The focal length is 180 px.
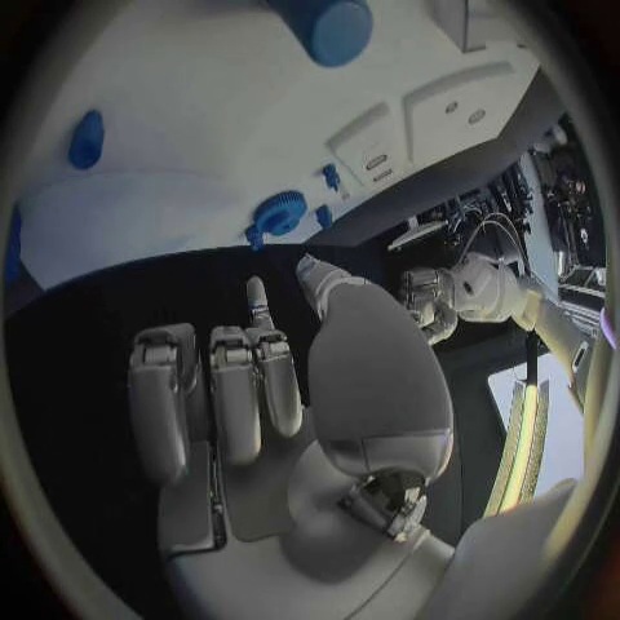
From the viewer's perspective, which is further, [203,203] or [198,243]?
[198,243]

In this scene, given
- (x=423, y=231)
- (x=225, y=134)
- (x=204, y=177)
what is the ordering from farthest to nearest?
(x=423, y=231)
(x=204, y=177)
(x=225, y=134)

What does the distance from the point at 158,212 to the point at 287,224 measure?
126mm

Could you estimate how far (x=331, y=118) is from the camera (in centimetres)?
8.6

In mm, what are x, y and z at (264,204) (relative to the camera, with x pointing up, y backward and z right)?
(83, -158, -41)

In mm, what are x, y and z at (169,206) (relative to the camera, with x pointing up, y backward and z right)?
(59, -93, -97)

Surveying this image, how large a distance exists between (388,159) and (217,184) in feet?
0.525

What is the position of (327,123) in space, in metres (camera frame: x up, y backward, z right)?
(0.099, -0.090, 0.014)

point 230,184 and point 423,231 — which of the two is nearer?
point 230,184

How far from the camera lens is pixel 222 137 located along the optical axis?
68 millimetres

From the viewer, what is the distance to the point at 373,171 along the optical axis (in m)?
0.155

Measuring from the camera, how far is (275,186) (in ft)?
0.461

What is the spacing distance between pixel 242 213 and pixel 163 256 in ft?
0.307

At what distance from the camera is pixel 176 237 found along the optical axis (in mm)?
130

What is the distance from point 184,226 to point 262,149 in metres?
0.090

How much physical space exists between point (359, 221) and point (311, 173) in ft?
0.812

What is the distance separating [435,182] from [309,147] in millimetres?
308

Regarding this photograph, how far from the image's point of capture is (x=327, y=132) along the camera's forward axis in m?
0.098

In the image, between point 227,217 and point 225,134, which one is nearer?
point 225,134

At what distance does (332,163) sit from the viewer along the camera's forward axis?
13.7 cm

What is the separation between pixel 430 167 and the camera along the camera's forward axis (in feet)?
0.606

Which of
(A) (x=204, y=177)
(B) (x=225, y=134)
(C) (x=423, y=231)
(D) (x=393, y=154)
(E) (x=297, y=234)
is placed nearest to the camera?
(B) (x=225, y=134)

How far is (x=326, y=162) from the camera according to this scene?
0.133 metres
